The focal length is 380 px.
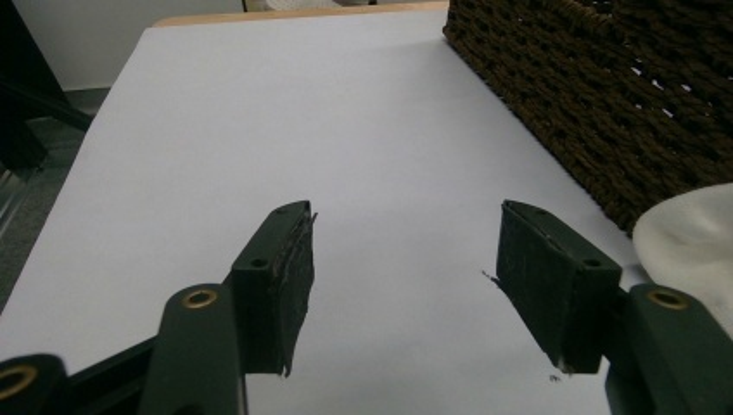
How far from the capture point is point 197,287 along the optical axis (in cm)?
7.0

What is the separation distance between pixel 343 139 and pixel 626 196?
0.503ft

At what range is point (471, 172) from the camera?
213mm

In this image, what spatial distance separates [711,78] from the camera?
0.138 meters

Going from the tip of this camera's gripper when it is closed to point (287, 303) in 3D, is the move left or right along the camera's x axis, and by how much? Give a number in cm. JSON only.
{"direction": "left", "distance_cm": 2.6}

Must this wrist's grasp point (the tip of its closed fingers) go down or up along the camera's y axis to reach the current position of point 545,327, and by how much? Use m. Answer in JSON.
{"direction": "down", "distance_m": 0.019}

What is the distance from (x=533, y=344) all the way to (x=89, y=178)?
0.768 feet

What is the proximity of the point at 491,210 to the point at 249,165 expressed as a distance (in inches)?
5.31

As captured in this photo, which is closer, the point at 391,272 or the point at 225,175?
the point at 391,272

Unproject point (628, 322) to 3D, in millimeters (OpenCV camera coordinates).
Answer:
(48, 21, 68)

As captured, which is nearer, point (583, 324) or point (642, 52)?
point (583, 324)

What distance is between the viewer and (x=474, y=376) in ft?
0.441

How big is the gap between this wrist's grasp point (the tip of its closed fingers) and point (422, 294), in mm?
54

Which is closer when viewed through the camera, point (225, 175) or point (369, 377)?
point (369, 377)

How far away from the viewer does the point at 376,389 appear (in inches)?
5.15

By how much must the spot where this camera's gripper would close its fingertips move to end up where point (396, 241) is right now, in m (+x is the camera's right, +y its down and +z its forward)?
(0.004, 0.008, 0.063)

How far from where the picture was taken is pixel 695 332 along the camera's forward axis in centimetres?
6.0

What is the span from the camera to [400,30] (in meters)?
0.352

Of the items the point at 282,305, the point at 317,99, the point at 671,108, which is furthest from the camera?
the point at 317,99

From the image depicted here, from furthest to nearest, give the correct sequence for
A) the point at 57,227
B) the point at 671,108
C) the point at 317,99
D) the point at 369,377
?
the point at 317,99 > the point at 57,227 > the point at 671,108 > the point at 369,377

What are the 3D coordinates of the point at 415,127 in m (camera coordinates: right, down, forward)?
(0.031, -0.052, 0.242)

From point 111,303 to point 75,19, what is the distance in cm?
133.0

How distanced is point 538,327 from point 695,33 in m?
0.137

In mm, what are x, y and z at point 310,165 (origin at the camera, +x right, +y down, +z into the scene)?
(-32, -24, 214)

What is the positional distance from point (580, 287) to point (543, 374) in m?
0.079

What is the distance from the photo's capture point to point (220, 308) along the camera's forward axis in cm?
6.4

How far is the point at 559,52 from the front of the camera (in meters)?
0.206
